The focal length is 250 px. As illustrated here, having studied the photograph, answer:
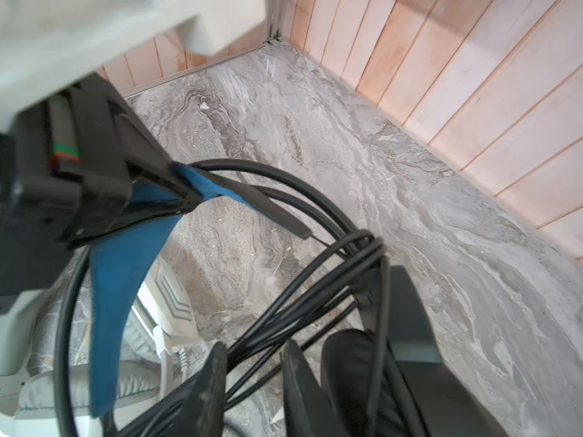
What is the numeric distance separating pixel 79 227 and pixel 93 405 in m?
0.103

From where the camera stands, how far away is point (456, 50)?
458mm

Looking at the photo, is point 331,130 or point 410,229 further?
point 331,130

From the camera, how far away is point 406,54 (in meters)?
0.508

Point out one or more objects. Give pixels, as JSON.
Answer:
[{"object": "black headphones", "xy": [343, 368]}]

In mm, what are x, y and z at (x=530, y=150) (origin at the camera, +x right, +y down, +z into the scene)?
(378, -103, 460)

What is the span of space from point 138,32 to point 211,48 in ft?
0.077

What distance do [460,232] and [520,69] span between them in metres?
0.242

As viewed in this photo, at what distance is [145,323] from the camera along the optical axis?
0.681 feet

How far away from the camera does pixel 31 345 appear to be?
244 mm

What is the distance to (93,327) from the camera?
11.2 cm

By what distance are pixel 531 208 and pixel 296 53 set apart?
560 mm

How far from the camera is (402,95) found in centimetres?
54.7

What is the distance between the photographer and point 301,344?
1.004ft

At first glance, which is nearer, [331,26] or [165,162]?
[165,162]

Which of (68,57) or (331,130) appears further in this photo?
(331,130)

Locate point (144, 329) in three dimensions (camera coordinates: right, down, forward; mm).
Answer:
(-134, 95, 206)

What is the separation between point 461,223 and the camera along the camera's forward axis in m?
0.448
